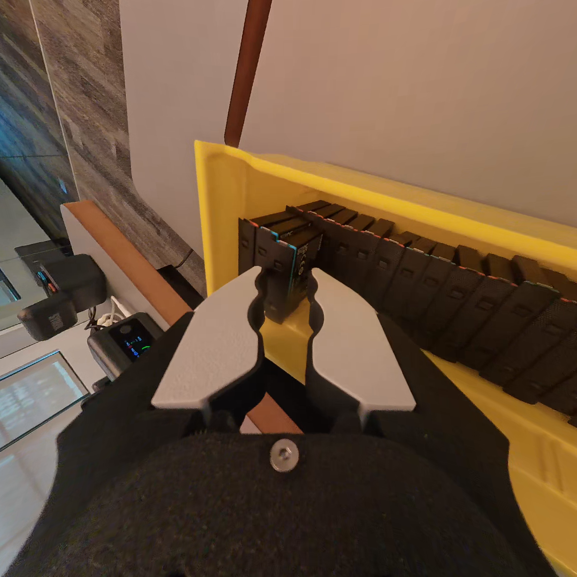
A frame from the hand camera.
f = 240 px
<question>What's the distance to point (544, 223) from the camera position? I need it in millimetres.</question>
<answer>120 mm</answer>
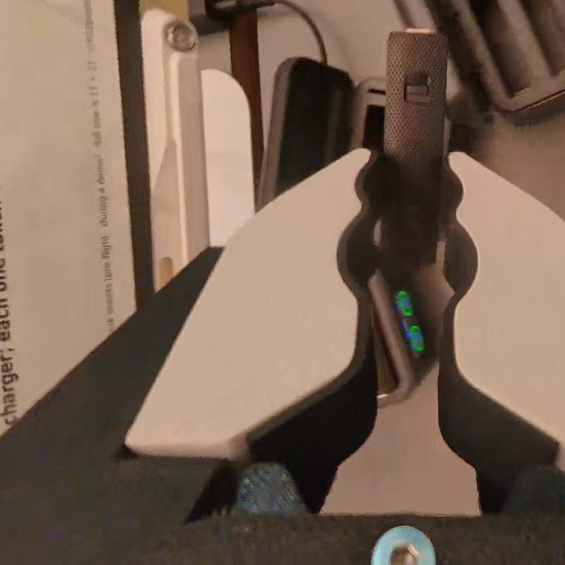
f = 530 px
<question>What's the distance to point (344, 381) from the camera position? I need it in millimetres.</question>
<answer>73 mm</answer>
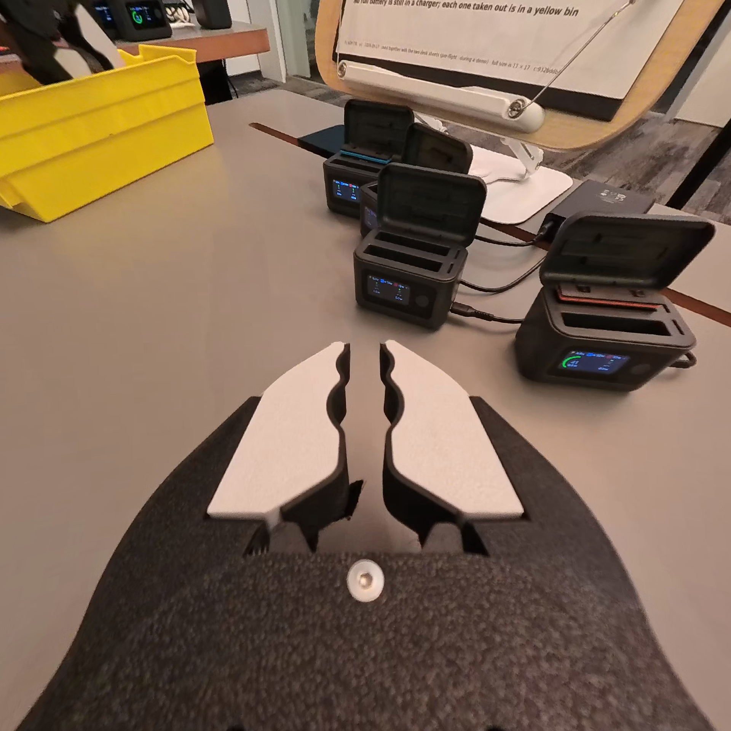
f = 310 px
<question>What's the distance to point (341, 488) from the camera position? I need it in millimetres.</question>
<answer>75 mm</answer>
